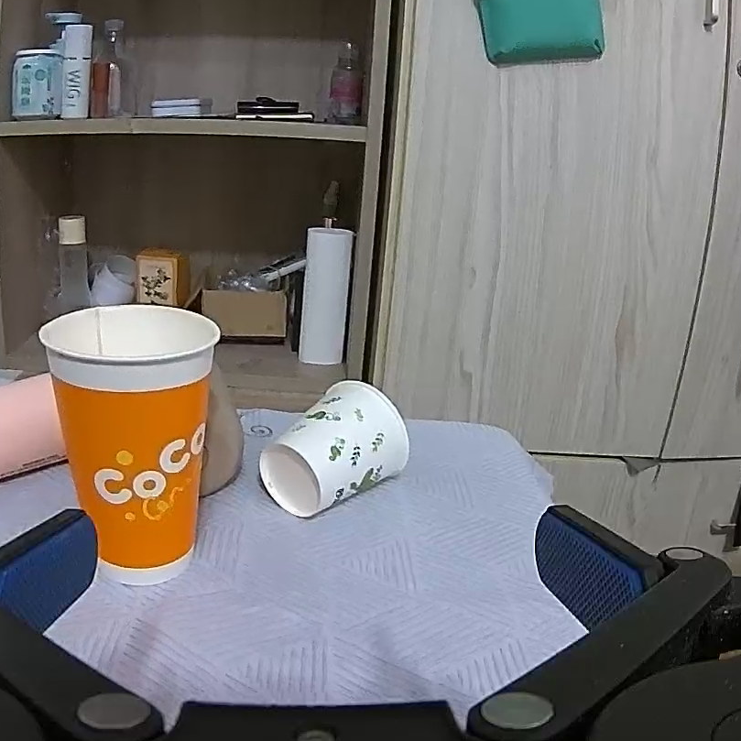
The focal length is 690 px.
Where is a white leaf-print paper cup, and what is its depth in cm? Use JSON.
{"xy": [349, 442], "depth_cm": 42.3}
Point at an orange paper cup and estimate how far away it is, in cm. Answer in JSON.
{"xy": [130, 367], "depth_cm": 29.4}
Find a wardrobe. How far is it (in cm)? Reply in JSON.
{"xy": [588, 223], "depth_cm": 71.1}
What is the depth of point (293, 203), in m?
1.051
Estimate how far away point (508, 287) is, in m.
0.741
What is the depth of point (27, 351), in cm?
89.2
